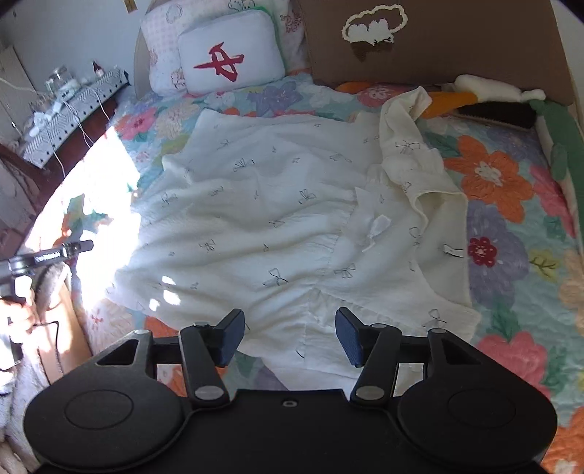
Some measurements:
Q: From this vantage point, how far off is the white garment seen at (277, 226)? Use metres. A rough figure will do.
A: The white garment seen at (277, 226) sits about 0.38 metres away.
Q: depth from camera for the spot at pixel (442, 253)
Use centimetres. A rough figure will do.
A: Maybe 31 centimetres.
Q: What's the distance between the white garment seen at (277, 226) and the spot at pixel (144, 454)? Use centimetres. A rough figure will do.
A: 36 centimetres or so.
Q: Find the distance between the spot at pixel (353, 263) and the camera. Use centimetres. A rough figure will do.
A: Close to 33 centimetres.
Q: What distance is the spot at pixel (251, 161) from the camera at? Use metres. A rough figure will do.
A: I'd say 0.47 metres.
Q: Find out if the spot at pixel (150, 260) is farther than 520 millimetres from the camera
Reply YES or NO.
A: NO
